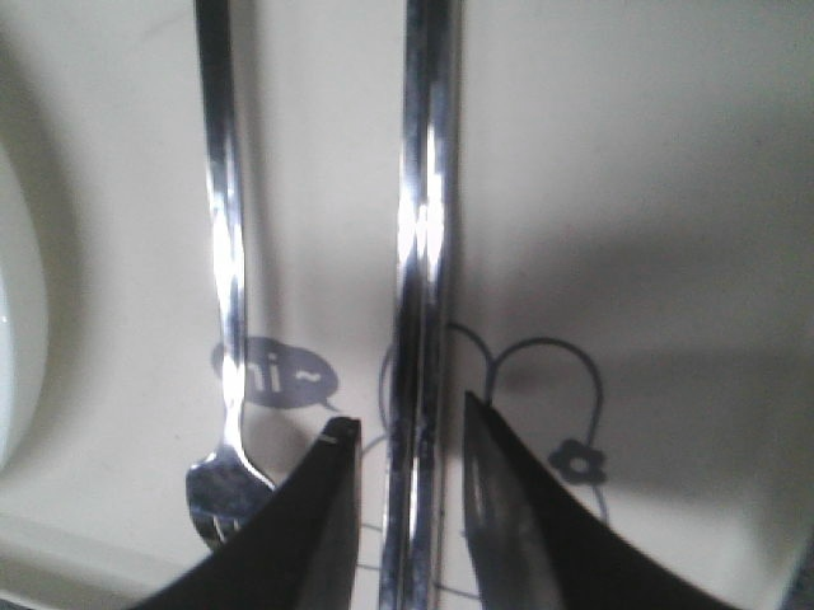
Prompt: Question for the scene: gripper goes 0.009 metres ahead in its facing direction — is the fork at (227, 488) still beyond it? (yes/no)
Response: Yes

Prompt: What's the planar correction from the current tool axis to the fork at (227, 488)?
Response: 0.044 metres to the left and 0.023 metres down

